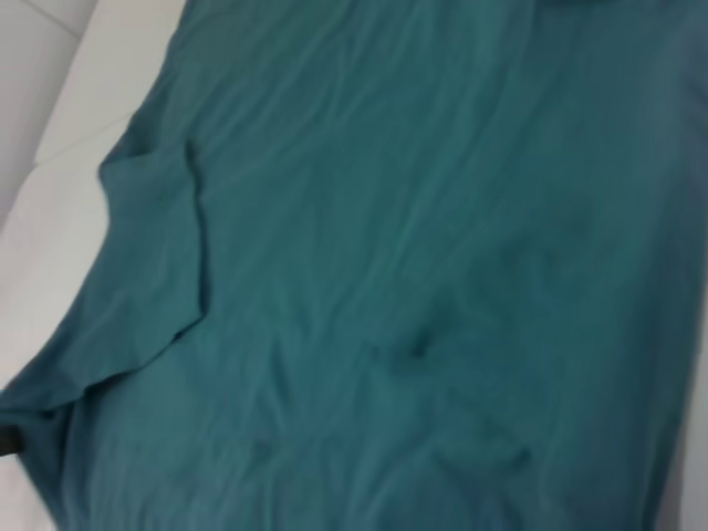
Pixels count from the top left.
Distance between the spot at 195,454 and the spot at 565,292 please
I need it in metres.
About 0.215 m apart.
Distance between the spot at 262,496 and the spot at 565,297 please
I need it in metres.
About 0.162 m apart.
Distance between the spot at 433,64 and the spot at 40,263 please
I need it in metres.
About 0.488 m apart.
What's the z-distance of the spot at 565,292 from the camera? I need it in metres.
It's roughly 0.245 m from the lens.
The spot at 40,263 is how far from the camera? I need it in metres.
0.672 m, roughly.
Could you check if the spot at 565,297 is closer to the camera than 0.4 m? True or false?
true
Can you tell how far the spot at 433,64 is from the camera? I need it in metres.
I'd say 0.355 m.
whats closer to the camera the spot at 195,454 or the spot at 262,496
The spot at 262,496, I think.
